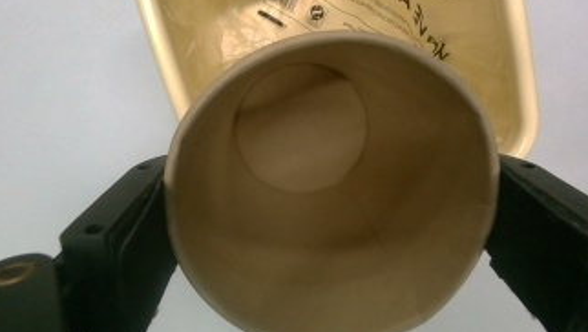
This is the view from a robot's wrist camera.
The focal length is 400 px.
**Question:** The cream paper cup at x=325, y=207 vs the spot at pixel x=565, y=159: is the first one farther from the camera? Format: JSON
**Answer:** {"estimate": false}

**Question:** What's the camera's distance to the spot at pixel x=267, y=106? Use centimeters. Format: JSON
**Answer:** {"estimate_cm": 16}

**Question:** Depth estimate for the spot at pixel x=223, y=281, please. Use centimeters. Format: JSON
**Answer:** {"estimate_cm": 9}

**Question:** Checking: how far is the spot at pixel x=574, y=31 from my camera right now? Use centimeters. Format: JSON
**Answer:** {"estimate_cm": 32}

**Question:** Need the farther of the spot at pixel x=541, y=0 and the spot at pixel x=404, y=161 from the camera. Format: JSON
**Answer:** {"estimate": "spot at pixel x=541, y=0"}

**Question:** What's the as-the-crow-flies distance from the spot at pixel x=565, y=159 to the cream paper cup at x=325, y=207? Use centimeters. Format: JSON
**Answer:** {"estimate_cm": 30}

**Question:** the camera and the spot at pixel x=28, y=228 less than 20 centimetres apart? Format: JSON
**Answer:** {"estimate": false}

